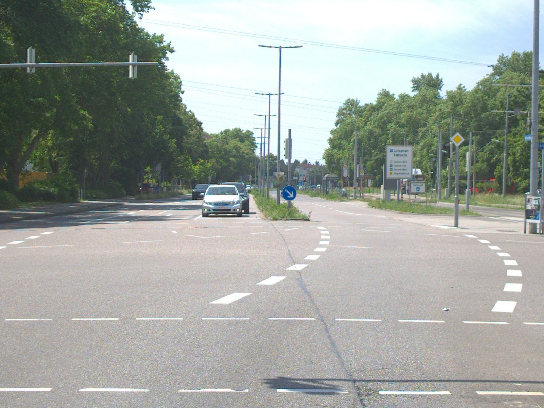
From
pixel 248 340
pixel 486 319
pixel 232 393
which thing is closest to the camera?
pixel 232 393

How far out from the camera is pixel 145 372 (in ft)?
30.4

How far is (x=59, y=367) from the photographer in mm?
9403

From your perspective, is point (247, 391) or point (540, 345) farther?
point (540, 345)

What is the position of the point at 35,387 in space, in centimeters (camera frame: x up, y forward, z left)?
(-133, 848, 172)

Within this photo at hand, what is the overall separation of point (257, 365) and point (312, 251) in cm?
1621

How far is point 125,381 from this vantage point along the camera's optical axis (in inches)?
344

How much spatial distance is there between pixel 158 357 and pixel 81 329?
2021mm

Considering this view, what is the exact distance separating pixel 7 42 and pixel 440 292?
96.6 feet

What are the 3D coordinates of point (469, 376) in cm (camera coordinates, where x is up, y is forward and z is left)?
(-136, 922, -156)

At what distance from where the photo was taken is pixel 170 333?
11503 millimetres

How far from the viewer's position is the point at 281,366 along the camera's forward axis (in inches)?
373

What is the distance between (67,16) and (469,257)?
2907 centimetres

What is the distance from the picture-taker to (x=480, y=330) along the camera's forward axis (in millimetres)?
12135

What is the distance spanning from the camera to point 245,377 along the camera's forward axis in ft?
29.6

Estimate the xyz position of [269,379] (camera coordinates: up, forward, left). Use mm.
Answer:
(-1344, 8985, 18)

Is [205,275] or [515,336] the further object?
[205,275]

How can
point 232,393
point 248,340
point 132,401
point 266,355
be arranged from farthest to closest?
point 248,340 → point 266,355 → point 232,393 → point 132,401

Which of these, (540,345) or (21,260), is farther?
(21,260)

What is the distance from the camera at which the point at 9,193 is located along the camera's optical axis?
62.4 metres

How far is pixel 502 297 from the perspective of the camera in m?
16.0

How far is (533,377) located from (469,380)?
2.22 feet

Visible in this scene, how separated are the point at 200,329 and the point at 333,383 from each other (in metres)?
3.10
